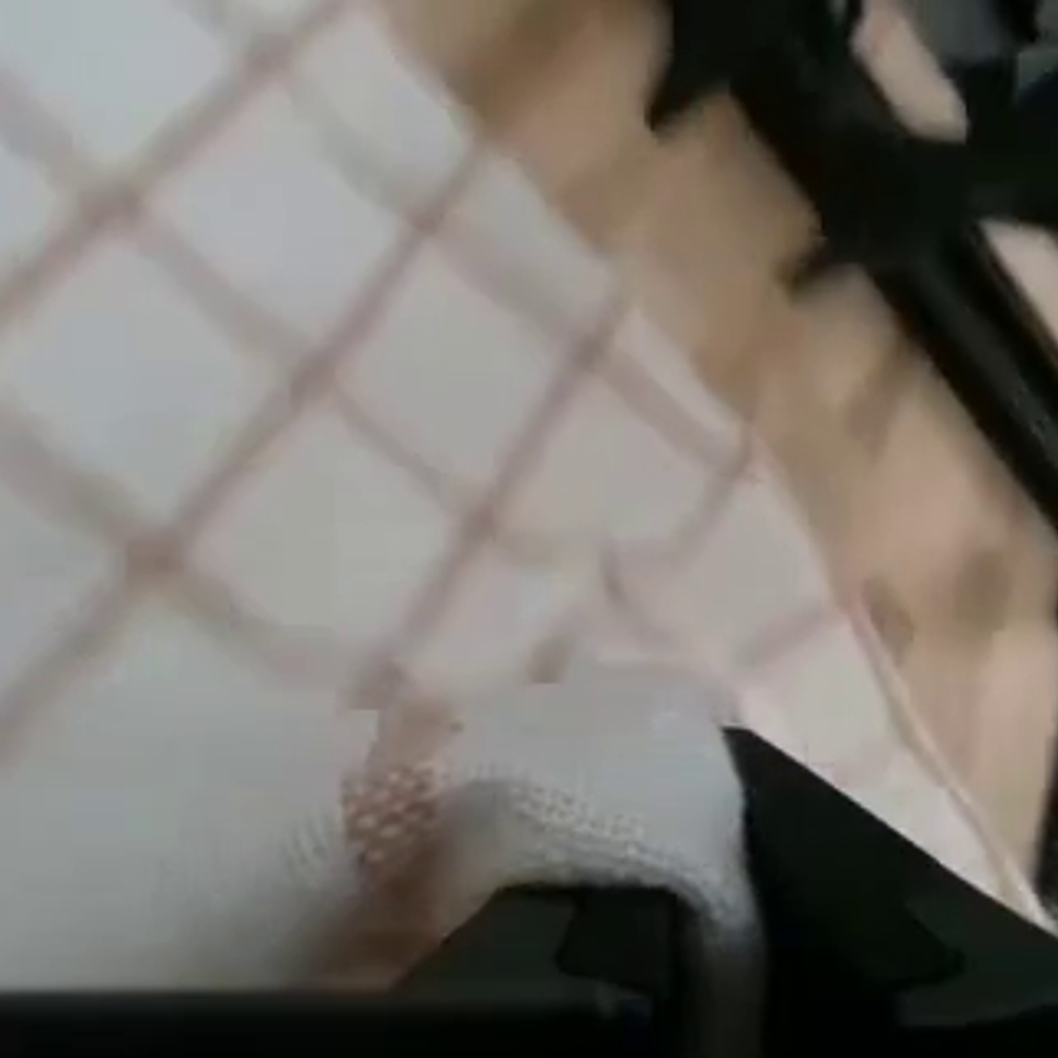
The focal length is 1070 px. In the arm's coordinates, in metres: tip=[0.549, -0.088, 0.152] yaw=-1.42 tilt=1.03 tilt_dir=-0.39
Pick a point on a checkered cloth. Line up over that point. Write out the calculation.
Checkered cloth: at (133, 425)
Spot straight below the gripper: (195, 952)
Error right in the picture ≈ -0.035 m
Error up in the picture ≈ 0.102 m
Picture right, in the arm's axes = (cos(yaw), sin(yaw)) = (cos(-1.42), sin(-1.42)) = (0.150, -0.989)
Picture up, in the arm's axes = (-sin(yaw), cos(yaw)) = (0.989, 0.150)
Move = error right × picture right + error up × picture up = -0.035 × (0.150, -0.989) + 0.102 × (0.989, 0.150) = (0.096, 0.050) m
Goal = tip + move = (0.549, -0.088) + (0.096, 0.050) = (0.645, -0.038) m
Length of the move = √(0.096² + 0.050²) = 0.108 m
Lined up before the move (within 0.02 m)? 0.108 ≥ 0.02, so no
